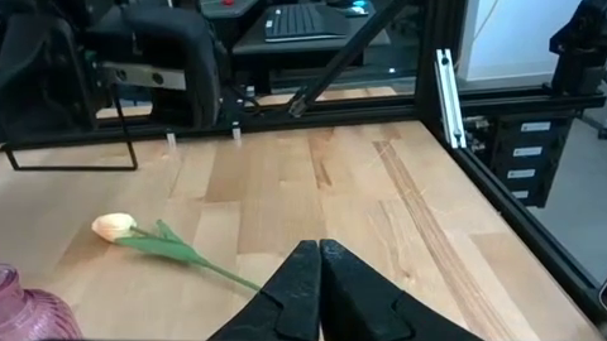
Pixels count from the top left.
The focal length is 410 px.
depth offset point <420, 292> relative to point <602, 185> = -176.6 centimeters.
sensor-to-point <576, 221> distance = 186.7 centimeters.
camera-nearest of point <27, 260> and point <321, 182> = Point <27, 260>.
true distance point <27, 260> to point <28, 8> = 31.2 centimeters.
